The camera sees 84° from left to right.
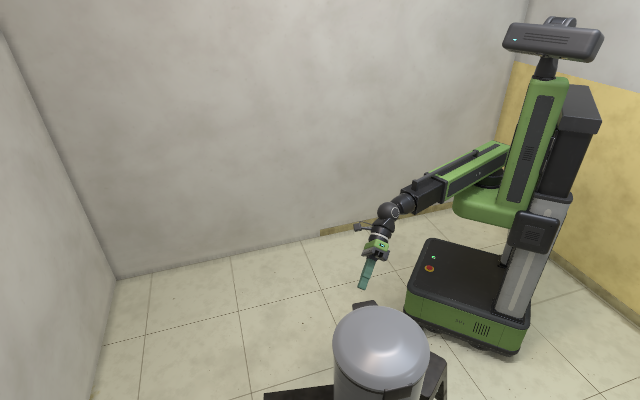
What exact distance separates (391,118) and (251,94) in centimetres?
89.8

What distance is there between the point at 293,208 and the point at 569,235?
1728 millimetres

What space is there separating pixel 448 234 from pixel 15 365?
7.905ft

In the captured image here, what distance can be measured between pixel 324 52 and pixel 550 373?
1955 mm

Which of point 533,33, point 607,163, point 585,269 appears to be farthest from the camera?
point 585,269

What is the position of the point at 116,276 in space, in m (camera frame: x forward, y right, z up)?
(2.263, -1.286, -0.484)

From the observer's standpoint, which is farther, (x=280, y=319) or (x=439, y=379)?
(x=280, y=319)

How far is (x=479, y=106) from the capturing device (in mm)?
2450

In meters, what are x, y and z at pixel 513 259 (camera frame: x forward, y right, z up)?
(1.486, 0.804, -0.247)

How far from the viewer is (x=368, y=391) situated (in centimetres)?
84.3

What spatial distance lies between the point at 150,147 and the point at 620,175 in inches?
97.11

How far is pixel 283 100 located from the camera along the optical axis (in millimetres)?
2013

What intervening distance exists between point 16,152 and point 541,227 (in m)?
2.068

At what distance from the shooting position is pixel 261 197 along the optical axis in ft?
7.518

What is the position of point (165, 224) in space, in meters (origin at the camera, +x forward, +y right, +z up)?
(2.182, -0.942, -0.149)

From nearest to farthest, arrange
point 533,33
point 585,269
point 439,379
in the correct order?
point 533,33
point 439,379
point 585,269

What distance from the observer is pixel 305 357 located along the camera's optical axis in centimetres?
179.1

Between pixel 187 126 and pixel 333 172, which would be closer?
pixel 187 126

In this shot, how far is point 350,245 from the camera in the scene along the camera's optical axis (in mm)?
2510

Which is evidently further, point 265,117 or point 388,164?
point 388,164

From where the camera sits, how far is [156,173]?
2.005 m

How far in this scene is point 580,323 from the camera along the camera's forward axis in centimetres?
191.9

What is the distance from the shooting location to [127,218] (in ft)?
6.851
